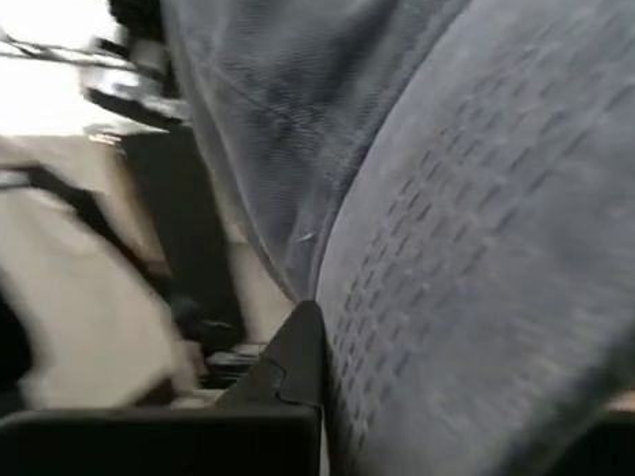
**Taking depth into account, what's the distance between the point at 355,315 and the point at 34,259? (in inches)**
89.1 in.

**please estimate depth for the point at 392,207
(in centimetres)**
8.0 cm.

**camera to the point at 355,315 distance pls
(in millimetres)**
79 mm.

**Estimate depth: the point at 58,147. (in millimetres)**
2119 mm.

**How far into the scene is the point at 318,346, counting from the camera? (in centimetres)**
7.8 cm.

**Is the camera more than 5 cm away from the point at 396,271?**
Yes.

